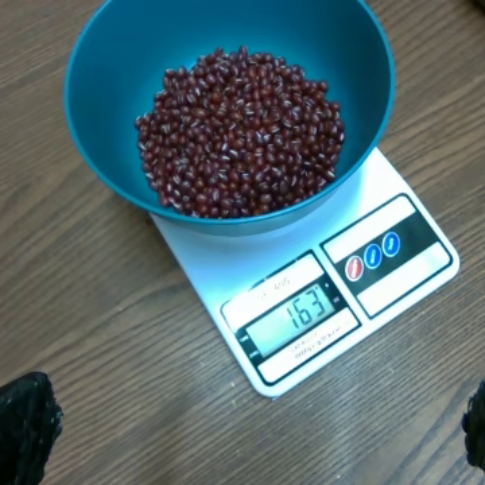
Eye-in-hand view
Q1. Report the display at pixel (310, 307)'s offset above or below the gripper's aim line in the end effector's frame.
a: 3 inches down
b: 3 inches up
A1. a

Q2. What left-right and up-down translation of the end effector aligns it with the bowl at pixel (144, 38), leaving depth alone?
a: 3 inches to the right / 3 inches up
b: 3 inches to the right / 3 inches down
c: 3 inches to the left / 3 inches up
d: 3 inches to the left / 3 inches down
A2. c

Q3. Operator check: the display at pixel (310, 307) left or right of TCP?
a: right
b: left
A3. a

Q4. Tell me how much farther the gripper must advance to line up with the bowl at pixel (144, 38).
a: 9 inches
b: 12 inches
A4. a

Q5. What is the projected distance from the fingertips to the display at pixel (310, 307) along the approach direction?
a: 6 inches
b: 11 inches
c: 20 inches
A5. a

